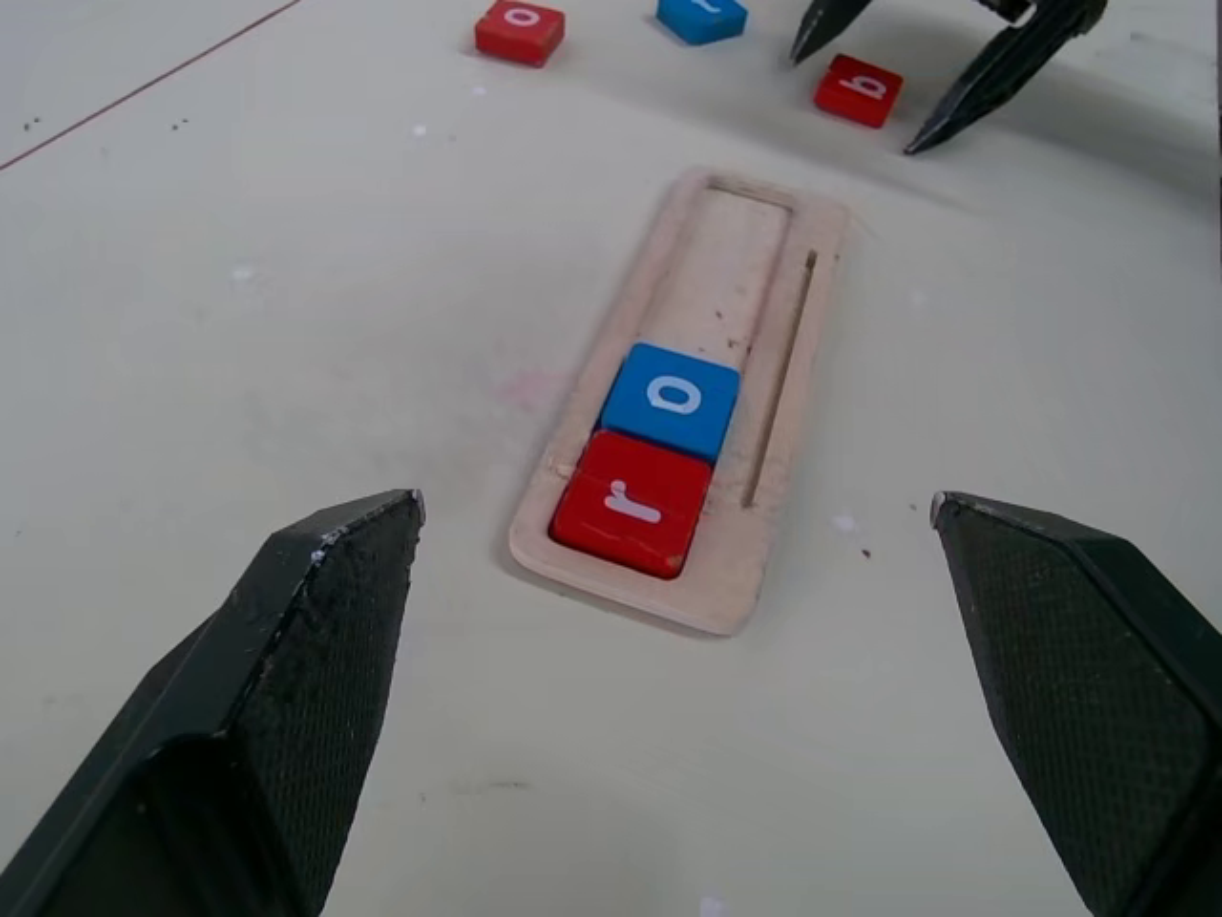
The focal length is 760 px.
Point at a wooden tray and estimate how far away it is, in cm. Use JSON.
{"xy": [766, 400], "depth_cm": 20.3}
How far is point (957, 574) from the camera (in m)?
0.096
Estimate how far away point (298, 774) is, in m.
0.065
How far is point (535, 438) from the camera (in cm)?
19.1
